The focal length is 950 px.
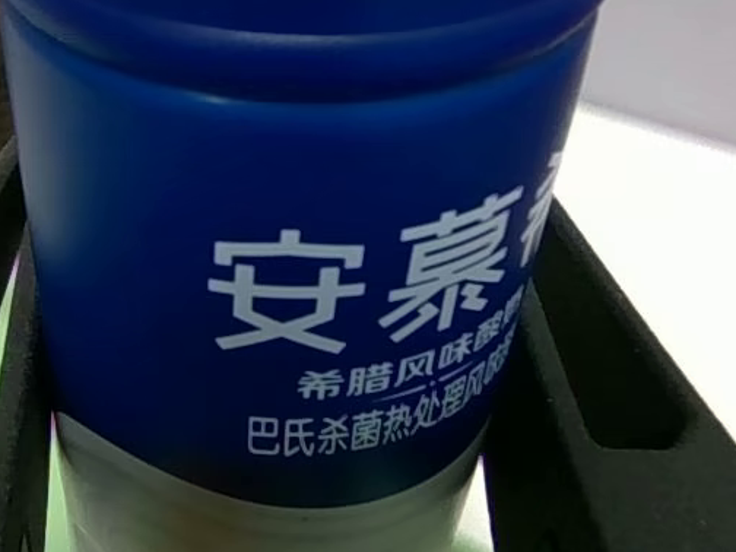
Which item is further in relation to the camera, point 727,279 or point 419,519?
point 727,279

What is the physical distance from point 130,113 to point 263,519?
0.146 feet

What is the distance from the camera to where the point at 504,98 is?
0.229ft

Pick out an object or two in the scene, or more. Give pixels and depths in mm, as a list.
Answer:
- yogurt bottle [307,170]: 67 mm

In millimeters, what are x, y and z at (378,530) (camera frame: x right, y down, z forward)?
(0, 25, 98)

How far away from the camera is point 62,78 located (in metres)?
0.068

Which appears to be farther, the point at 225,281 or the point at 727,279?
the point at 727,279

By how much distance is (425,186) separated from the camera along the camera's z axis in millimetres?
71

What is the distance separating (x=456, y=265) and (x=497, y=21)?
0.069 feet

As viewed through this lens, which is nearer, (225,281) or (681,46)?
(225,281)

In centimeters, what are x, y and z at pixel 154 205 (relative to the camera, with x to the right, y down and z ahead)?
(-1.6, -0.5, 7.1)

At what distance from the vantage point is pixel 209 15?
2.38 inches

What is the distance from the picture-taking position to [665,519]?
83 millimetres

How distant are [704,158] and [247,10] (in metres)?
0.277

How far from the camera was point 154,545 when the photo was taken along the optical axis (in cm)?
10.0

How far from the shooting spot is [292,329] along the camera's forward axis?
0.252 feet

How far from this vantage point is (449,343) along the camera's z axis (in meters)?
0.085

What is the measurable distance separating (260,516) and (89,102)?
45 mm
